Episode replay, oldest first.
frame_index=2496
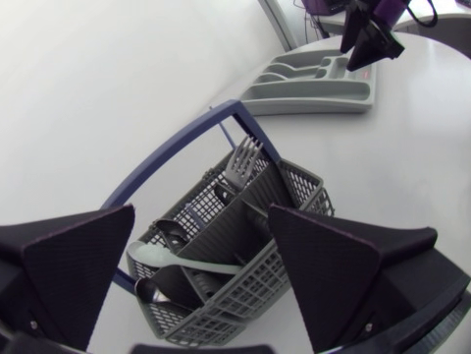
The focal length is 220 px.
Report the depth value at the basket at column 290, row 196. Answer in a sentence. It's roughly 292 millimeters from the lens.
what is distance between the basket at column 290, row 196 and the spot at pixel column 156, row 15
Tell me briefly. Around 780 millimeters.
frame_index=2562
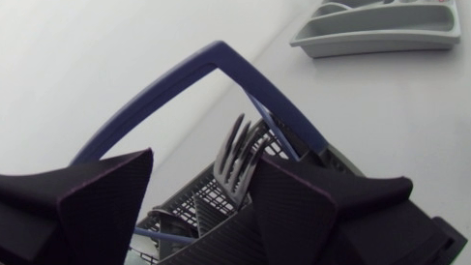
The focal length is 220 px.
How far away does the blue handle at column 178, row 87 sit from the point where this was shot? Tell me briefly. Close to 95 millimeters.
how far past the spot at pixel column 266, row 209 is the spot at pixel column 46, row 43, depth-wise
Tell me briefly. Estimated 331 millimeters.
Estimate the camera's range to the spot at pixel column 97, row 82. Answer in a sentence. I'd say 520 millimeters.
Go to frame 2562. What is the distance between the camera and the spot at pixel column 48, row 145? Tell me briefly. 485 millimeters, roughly.
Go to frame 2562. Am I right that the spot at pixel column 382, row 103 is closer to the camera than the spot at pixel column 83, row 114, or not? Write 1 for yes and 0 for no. 1
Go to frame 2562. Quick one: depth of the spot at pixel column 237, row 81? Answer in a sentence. The spot at pixel column 237, row 81 sits about 100 millimeters away.
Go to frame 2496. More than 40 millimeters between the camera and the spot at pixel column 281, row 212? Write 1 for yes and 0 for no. 1
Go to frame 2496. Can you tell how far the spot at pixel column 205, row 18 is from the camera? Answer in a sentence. The spot at pixel column 205, row 18 sits about 771 millimeters away.
